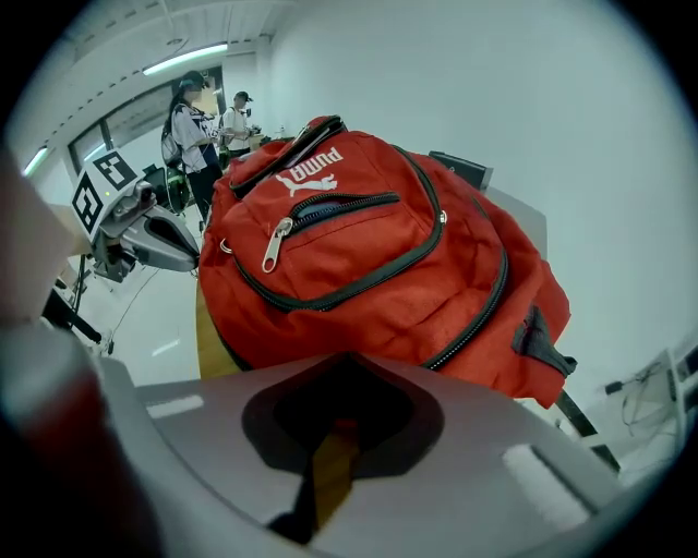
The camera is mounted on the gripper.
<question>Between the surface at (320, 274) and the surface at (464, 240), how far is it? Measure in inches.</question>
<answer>6.1</answer>
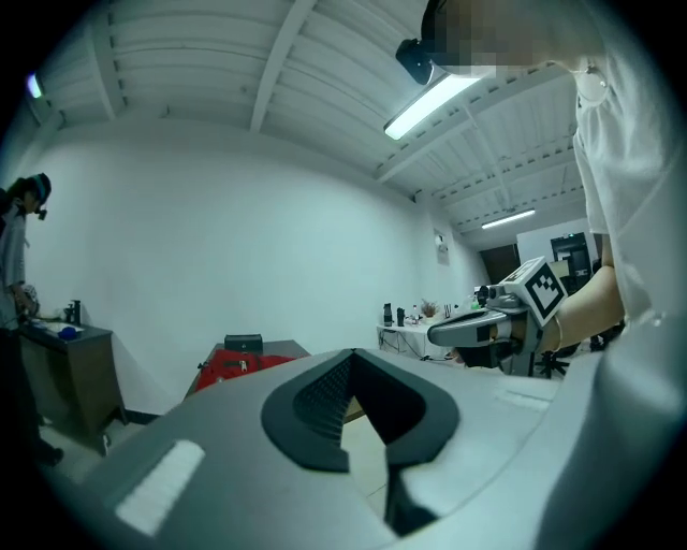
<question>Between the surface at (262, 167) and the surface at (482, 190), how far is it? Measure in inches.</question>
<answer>131.3</answer>
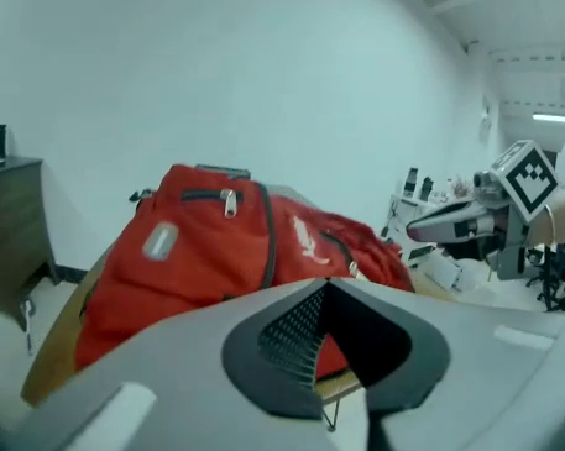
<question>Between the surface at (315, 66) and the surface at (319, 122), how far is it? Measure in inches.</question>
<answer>13.4</answer>
